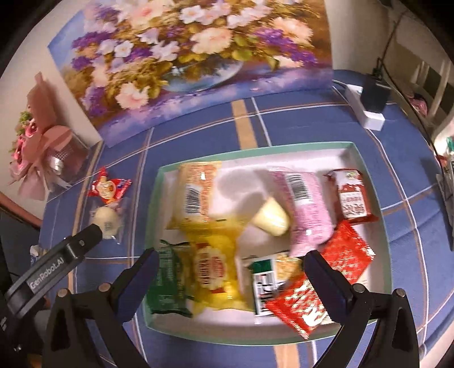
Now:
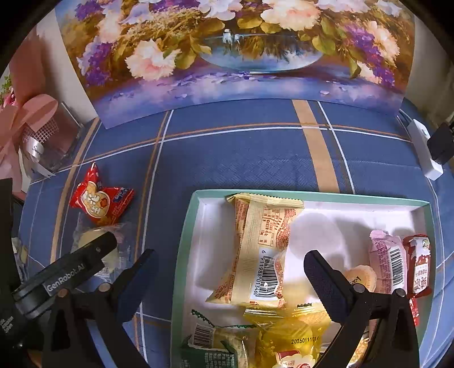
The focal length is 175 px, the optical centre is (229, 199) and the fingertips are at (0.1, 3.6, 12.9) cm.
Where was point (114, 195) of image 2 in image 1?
[118, 183]
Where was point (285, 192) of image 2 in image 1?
[210, 156]
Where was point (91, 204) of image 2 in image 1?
[103, 189]
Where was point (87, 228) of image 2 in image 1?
[100, 207]
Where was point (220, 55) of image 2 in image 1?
[175, 84]
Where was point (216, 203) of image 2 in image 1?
[174, 174]
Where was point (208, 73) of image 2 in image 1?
[170, 97]
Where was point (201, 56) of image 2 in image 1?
[162, 87]
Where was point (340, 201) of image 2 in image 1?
[254, 155]
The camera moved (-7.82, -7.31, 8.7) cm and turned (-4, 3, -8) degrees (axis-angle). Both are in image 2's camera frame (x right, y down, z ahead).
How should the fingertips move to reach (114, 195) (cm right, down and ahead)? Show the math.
Match in image 1: (118, 183)
Lens distortion: too large to triangulate
Estimated depth: about 17.6 cm
Right of the camera: about -13.8 cm
Down from the camera: about -0.5 cm
Offset = (right, down, depth) - fingertips = (-13.8, -0.5, 17.6) - (0.1, 3.6, 12.9) = (-13.9, -4.1, 4.7) cm
Is that point where the fingertips would close? no
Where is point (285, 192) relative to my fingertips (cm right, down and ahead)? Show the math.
Match in image 1: (210, 156)
Lens distortion: small
Corrected for the turn = (210, 156) rotated by (4, -3, 8) degrees = (207, 140)
Shift in x = 207 - 285 = -78 px
Pixels from centre = 207 - 229 = -22 px
Depth = (focal length * move right - pixels from centre * move ahead) / shift = (175 * (-7.82) - (-22) * 8.7) / (-78) = (-1368.5 - (-191.4)) / (-78) = -1177.1 / (-78) = 15.1 cm
Right of the camera: about 5.0 cm
Down from the camera: about -0.6 cm
Offset = (right, down, depth) - fingertips = (5.0, -0.6, 15.1) - (0.1, 3.6, 12.9) = (4.9, -4.2, 2.2) cm
Is that point where the fingertips would close? no
